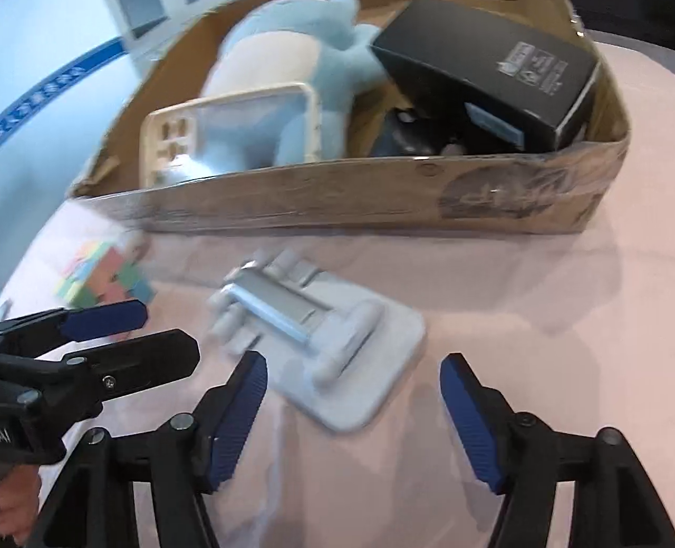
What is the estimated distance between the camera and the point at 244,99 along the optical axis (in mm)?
192

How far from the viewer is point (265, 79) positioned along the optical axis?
0.182 meters

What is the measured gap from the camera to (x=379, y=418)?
12.6 cm

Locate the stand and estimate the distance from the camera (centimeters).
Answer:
(320, 343), 14.5 centimeters

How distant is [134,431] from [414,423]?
155mm

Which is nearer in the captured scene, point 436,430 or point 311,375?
point 436,430

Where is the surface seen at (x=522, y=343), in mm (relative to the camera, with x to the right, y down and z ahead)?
(83, 32, 127)

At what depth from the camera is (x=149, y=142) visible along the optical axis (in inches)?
8.14

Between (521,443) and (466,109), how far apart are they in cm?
13.0

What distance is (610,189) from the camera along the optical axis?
0.165 metres

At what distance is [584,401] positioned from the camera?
101 mm

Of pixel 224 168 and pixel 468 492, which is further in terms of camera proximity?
pixel 224 168

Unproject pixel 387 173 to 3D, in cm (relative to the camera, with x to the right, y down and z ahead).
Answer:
(1.9, -3.7, 11.6)

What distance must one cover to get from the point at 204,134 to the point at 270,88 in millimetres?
65

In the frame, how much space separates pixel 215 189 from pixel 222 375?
0.313 ft

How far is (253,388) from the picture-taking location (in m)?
0.098

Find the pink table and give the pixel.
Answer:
(643, 339)

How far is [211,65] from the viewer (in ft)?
1.222
